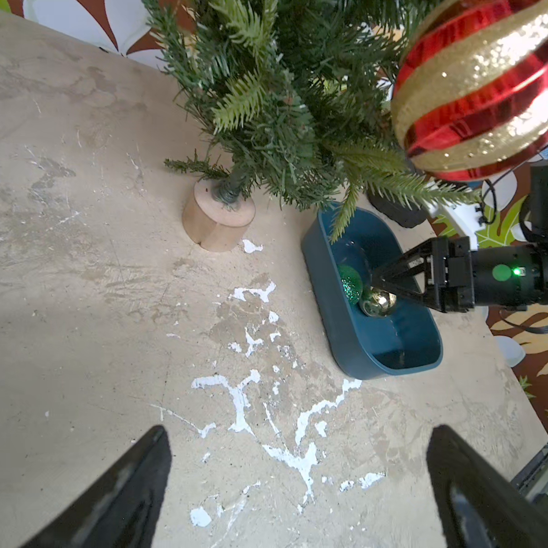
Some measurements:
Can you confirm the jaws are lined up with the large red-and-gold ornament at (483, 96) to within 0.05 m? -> no
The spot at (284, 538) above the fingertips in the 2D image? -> no
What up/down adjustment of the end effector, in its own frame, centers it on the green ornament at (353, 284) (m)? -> down 0.136 m
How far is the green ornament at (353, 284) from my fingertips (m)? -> 0.375 m
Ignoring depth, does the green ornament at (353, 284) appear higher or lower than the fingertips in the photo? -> higher
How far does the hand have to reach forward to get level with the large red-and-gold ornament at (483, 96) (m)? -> 0.073 m
